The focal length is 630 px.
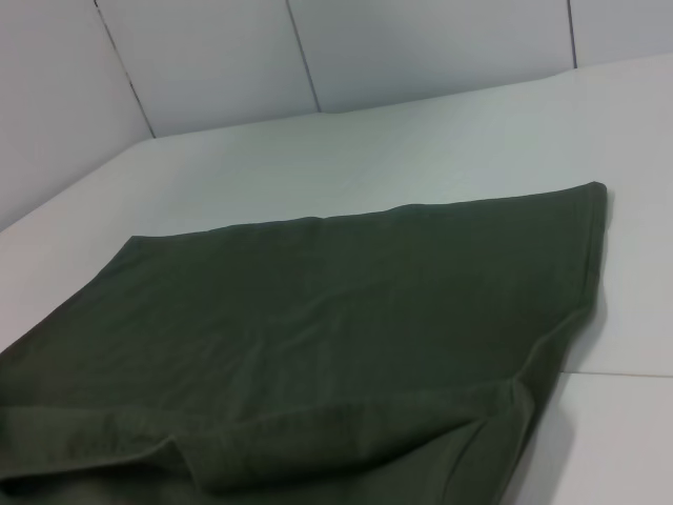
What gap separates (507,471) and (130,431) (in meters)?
0.266

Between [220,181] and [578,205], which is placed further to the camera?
[220,181]

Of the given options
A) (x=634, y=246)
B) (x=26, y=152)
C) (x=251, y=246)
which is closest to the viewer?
(x=634, y=246)

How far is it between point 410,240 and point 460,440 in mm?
277

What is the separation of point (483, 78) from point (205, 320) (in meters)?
0.568

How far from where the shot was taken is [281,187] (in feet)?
2.598

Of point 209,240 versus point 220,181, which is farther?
point 220,181

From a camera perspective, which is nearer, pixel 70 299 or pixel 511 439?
pixel 511 439

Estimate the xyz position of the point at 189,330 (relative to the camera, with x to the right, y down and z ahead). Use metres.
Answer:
(-0.130, 0.065, 0.543)

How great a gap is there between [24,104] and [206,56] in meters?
0.295

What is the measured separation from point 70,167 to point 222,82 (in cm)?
29.4

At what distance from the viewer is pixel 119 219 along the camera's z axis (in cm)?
86.4

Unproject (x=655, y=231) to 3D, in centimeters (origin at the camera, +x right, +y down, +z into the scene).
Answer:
(23.2, -1.7, 47.6)

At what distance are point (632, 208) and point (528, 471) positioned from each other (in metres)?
0.279

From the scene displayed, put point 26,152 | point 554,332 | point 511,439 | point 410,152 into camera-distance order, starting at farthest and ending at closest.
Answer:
point 26,152 → point 410,152 → point 554,332 → point 511,439

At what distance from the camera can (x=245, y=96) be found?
1.088 meters

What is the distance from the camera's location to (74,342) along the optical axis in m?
0.585

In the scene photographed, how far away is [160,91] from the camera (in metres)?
1.157

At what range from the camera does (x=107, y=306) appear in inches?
24.83

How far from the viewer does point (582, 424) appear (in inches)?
13.32

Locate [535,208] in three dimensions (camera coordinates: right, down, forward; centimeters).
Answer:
(16.8, -4.0, 55.5)

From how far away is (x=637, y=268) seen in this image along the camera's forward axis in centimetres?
44.3

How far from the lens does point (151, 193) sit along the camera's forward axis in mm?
923
